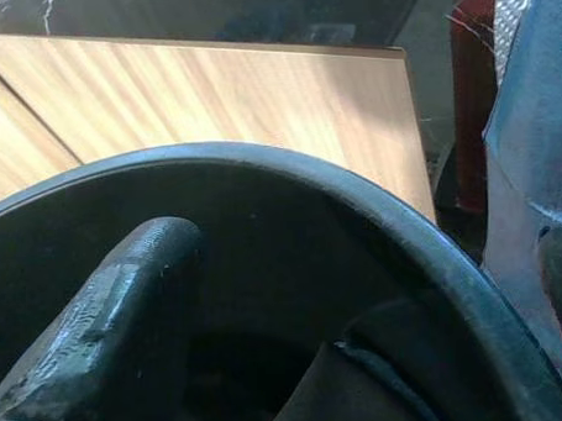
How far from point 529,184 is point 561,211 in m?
0.035

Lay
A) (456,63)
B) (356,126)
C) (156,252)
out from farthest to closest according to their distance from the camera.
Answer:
(356,126) → (456,63) → (156,252)

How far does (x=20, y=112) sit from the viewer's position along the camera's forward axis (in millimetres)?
1069

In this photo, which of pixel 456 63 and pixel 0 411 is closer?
pixel 0 411

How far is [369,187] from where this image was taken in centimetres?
14.6

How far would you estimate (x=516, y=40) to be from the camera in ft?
1.033

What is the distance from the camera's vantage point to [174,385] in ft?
0.280

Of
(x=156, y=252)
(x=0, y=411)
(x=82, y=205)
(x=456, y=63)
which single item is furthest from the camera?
(x=456, y=63)

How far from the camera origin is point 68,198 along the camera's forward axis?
21.0 cm

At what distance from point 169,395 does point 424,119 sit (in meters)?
0.483

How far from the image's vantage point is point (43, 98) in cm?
98.8

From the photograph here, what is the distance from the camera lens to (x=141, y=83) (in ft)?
2.571

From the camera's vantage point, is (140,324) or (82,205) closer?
(140,324)

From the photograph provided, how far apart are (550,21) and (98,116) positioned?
82.8 cm

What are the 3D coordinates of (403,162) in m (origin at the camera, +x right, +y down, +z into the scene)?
(0.150, -0.059, 0.605)

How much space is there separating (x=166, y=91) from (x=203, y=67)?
0.125 meters

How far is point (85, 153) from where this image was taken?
43.88 inches

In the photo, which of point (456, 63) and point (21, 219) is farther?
point (456, 63)

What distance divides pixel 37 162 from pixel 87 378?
46.74 inches

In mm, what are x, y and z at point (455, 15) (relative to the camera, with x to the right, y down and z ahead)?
(140, -157, 388)

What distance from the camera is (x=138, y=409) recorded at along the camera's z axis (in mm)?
71

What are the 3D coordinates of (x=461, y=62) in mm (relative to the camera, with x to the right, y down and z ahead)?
(158, -130, 424)

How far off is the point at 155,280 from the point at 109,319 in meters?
0.011
